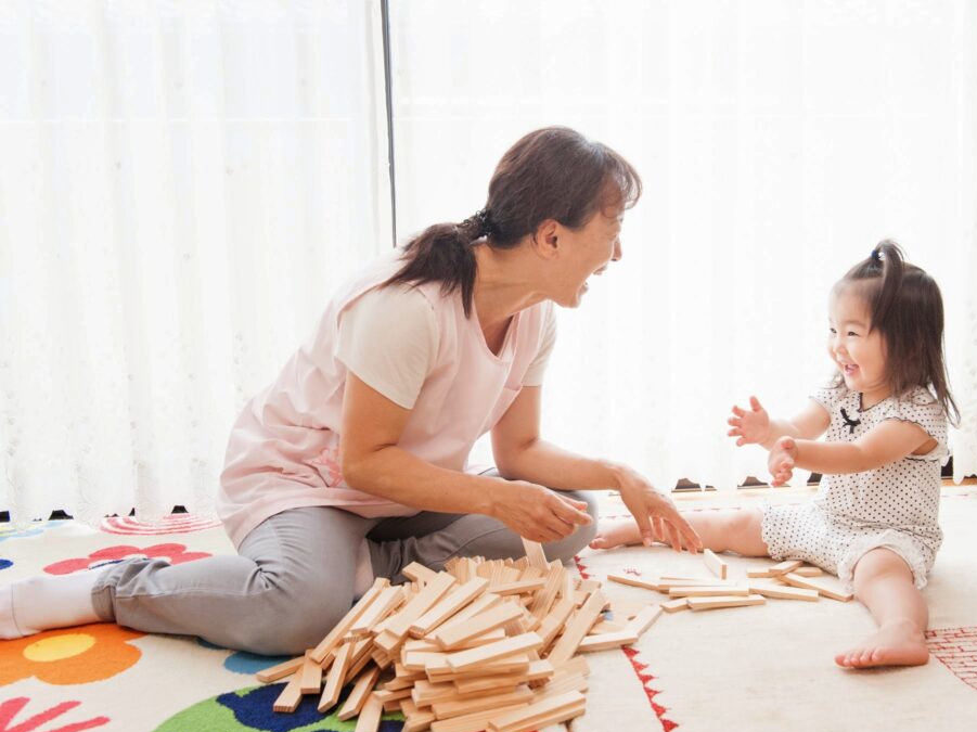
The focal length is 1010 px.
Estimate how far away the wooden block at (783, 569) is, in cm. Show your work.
Edges: (769, 573), (802, 561)
Physical size ≈ 7.5 cm
Size in the image = √((802 - 769)² + (573 - 561)²) = 35 px
Depth = focal length · physical size / size in the image = 1010 · 7.5 / 35 = 216.4 cm
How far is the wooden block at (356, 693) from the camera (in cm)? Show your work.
Edges: (375, 666), (343, 720)
Physical size ≈ 9.6 cm
Size in the image = √((375 - 343)² + (720 - 666)²) = 63 px
Depth = focal length · physical size / size in the image = 1010 · 9.6 / 63 = 153.9 cm
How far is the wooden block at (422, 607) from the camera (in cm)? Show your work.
Edges: (389, 633), (449, 575)
Physical size ≈ 13.9 cm
Size in the image = √((449 - 389)² + (633 - 575)²) = 83 px
Depth = focal length · physical size / size in the image = 1010 · 13.9 / 83 = 169.1 cm
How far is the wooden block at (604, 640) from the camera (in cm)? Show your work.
Edges: (579, 644), (639, 637)
Physical size ≈ 10.5 cm
Size in the image = √((639 - 579)² + (644 - 637)²) = 60 px
Depth = focal length · physical size / size in the image = 1010 · 10.5 / 60 = 176.8 cm
